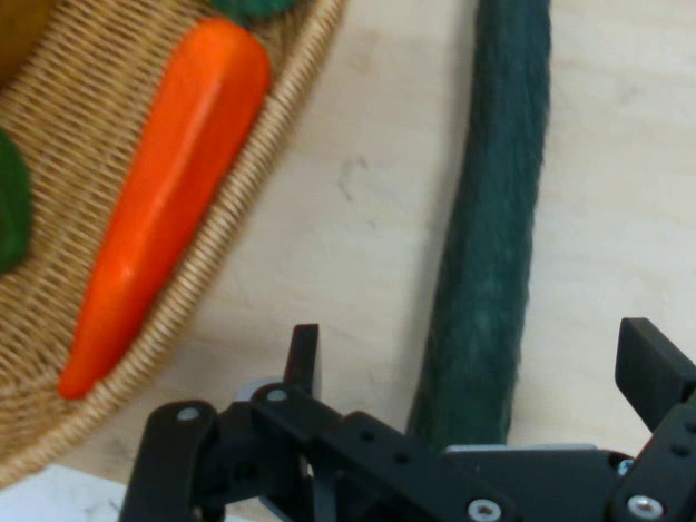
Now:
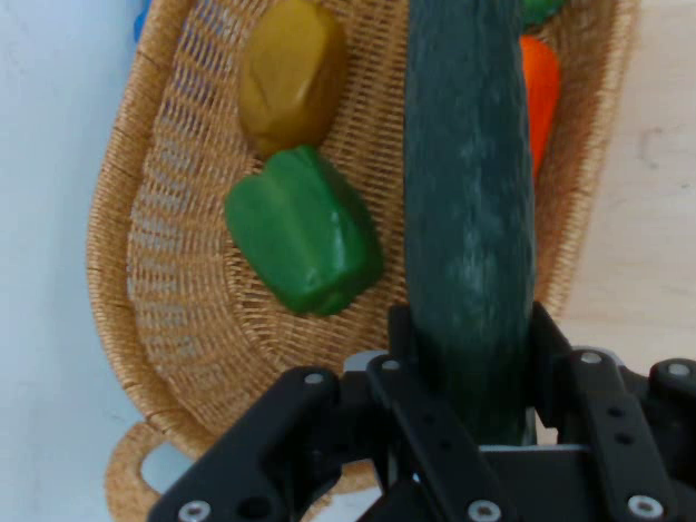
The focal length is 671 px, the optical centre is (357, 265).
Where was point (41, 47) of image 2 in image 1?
out of view
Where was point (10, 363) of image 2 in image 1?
out of view
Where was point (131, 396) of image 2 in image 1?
out of view
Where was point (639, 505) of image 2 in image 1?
on the gripper
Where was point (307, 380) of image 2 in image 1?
on the gripper
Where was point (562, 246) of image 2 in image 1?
[191, 265]
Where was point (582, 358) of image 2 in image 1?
on the gripper
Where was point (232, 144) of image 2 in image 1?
out of view
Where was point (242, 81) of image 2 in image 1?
out of view
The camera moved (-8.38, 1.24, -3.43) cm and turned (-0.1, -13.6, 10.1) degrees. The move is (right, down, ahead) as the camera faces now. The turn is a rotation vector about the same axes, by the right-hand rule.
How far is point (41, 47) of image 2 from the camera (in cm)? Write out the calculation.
Same point in image 1: out of view, so can't triangulate
Estimated depth ≈ 52.3 cm
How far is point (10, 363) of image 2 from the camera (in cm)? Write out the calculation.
Same point in image 1: out of view, so can't triangulate
Estimated depth ≈ 47.8 cm
